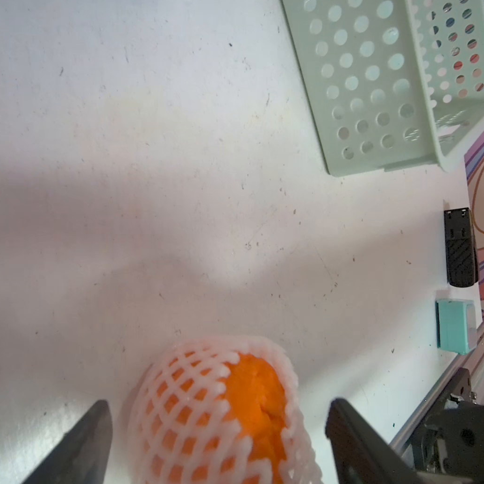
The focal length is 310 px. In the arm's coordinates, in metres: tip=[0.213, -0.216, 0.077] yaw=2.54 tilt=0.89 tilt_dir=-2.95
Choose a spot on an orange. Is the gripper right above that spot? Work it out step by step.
Orange: at (254, 402)
Going straight down, the gripper lands at: (146, 381)
Gap right in the image ≈ 0.022 m
Gap up in the image ≈ -0.002 m
Image right, in the arm's axes = (cos(yaw), sin(yaw)) = (cos(2.54), sin(2.54)) = (-0.824, 0.566)
Image up, in the arm's axes = (-sin(yaw), cos(yaw)) = (-0.566, -0.824)
Move = gap right × image right + gap up × image up = 0.022 × (-0.824, 0.566) + (-0.002) × (-0.566, -0.824) = (-0.017, 0.014) m
New position = tip + move = (0.213, -0.216) + (-0.017, 0.014) = (0.196, -0.202) m
Length of the move = √((-0.017)² + 0.014²) = 0.022 m
Lined up (within 0.02 m)? 0.022 ≥ 0.02, so no
